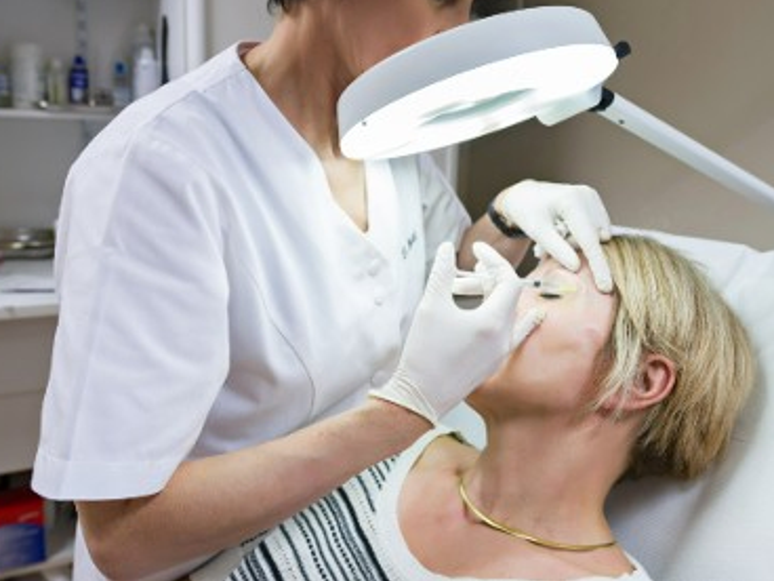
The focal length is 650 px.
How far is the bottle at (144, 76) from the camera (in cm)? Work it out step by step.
Edge pixels: (145, 46), (145, 95)
Physical span ≈ 14.6 cm
Span in pixels = 95 - 46 = 49 px
Depth = focal length · physical span / span in pixels = 650 · 14.6 / 49 = 193.7 cm
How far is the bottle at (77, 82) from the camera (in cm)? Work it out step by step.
Edge pixels: (77, 54), (79, 105)
Physical span ≈ 14.9 cm
Span in pixels = √((79 - 77)² + (105 - 54)²) = 51 px
Depth = focal length · physical span / span in pixels = 650 · 14.9 / 51 = 189.9 cm
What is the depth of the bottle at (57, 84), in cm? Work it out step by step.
Edge pixels: (55, 57), (56, 106)
Physical span ≈ 14.3 cm
Span in pixels = √((56 - 55)² + (106 - 57)²) = 49 px
Depth = focal length · physical span / span in pixels = 650 · 14.3 / 49 = 189.7 cm
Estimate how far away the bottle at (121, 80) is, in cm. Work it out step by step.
Edge pixels: (120, 59), (122, 107)
Physical span ≈ 14.7 cm
Span in pixels = √((122 - 120)² + (107 - 59)²) = 48 px
Depth = focal length · physical span / span in pixels = 650 · 14.7 / 48 = 199.1 cm
